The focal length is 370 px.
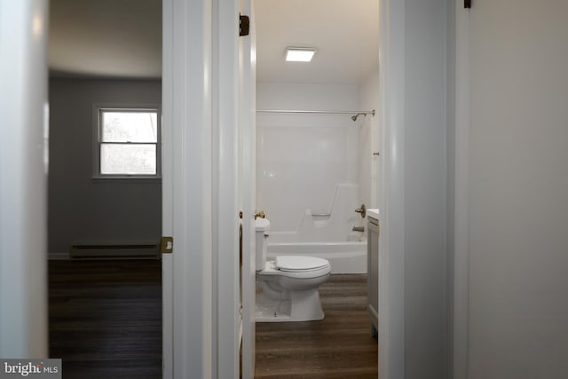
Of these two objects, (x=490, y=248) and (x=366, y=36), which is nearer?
(x=490, y=248)

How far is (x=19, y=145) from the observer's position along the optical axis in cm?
25

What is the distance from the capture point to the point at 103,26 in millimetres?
3457

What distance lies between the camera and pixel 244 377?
1.64 metres

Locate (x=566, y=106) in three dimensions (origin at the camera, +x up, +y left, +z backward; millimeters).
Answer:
(213, -721, -937)

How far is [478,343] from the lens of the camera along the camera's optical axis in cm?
131

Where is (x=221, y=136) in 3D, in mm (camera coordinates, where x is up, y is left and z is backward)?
(214, 251, -1473)

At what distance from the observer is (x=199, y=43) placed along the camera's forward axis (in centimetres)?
130

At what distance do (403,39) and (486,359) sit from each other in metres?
1.22

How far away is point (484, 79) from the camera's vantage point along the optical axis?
126 cm

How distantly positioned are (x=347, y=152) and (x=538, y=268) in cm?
389

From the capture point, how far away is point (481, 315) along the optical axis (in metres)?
1.30

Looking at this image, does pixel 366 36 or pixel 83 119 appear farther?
pixel 83 119

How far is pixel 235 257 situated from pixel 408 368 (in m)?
0.82

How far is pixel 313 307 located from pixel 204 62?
2168mm

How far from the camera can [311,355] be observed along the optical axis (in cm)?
231

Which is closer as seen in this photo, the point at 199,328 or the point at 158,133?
the point at 199,328

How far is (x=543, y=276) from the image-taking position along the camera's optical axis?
3.39ft

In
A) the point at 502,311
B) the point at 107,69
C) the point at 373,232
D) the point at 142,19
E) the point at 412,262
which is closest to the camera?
the point at 502,311

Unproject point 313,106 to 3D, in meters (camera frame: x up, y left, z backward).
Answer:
(1.14, -0.40, -5.00)

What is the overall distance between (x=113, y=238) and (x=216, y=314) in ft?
14.5

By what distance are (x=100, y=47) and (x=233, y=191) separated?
3.46 meters

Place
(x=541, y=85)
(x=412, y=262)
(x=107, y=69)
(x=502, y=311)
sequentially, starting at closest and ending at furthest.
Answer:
(x=541, y=85) < (x=502, y=311) < (x=412, y=262) < (x=107, y=69)
